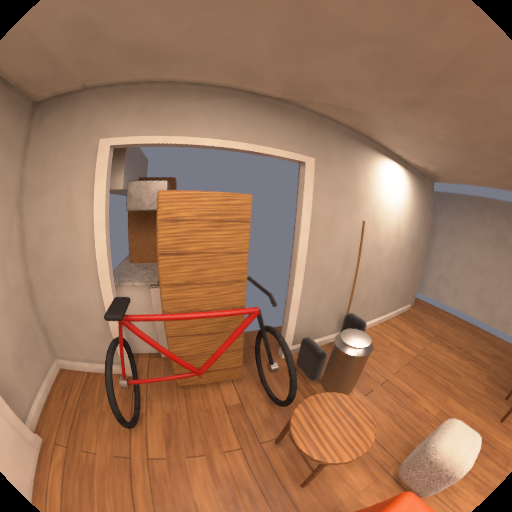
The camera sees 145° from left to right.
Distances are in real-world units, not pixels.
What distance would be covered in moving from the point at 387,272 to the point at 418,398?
1882 millimetres

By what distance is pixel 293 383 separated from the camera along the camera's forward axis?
1.171 m

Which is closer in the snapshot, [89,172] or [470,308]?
[89,172]

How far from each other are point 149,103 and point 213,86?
54.5 centimetres

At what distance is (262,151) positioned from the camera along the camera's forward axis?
1.458 meters

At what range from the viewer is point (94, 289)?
4.264 feet

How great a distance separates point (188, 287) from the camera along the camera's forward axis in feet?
4.427

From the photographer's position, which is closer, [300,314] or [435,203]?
[300,314]

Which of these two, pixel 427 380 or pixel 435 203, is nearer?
pixel 427 380

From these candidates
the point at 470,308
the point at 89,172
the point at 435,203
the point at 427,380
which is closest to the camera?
the point at 89,172

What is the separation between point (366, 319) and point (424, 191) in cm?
257.6

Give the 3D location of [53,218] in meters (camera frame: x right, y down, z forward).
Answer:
(-1.650, -0.306, 1.028)

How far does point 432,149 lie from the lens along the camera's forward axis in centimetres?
157.3

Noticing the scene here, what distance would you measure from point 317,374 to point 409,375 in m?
1.231

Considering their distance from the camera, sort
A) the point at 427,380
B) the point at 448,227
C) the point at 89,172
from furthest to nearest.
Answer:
the point at 448,227 > the point at 427,380 > the point at 89,172

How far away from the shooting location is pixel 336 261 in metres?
2.129

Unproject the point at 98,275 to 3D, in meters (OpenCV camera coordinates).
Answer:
(-1.289, 0.160, 1.294)

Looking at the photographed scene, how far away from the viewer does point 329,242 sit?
2.026 metres

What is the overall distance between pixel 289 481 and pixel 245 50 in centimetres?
282.2

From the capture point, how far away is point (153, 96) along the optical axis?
1.100 m

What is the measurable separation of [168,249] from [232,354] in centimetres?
105.7

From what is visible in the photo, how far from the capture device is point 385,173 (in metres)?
2.145

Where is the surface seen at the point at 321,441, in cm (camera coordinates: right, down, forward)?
(34.9, 98.8, 71.0)
